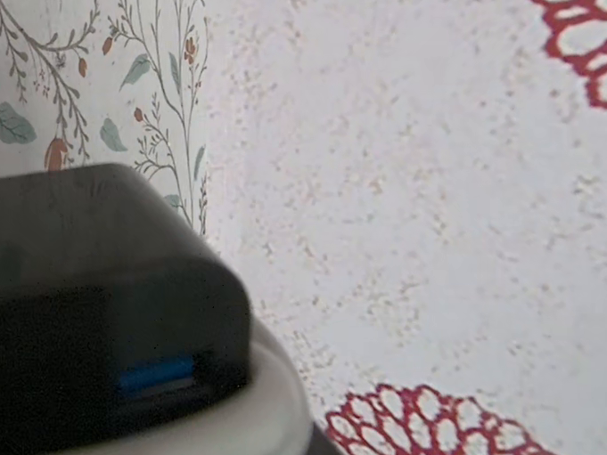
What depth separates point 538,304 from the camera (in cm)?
44.7

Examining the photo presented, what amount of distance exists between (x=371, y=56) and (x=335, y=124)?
4.8cm

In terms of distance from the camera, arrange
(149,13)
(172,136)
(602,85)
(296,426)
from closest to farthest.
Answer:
1. (296,426)
2. (149,13)
3. (172,136)
4. (602,85)

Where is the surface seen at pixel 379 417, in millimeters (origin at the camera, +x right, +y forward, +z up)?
(44, 514, -123)

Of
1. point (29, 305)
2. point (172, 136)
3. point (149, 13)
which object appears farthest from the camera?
point (172, 136)

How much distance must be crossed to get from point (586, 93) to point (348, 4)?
0.416ft

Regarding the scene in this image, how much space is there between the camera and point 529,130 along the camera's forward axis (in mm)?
406

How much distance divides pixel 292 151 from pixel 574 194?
15.1 centimetres

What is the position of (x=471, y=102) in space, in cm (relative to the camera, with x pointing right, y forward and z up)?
(9.1, 40.6, 7.1)

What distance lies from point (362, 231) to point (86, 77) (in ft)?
0.806

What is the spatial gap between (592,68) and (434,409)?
23.3 cm

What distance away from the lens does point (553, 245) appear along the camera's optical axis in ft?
1.409

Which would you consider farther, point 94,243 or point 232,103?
point 232,103

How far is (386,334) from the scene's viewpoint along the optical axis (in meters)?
0.485

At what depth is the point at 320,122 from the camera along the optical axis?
0.431m

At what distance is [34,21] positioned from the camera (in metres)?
0.216

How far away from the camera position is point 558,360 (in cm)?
45.8

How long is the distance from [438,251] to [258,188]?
116 millimetres

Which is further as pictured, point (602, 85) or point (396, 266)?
point (396, 266)

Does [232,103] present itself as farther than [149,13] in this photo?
Yes

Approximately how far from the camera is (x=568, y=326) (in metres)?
0.448

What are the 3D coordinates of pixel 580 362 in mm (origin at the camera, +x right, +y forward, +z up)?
(146, 455, -66)

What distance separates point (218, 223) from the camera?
0.479 m
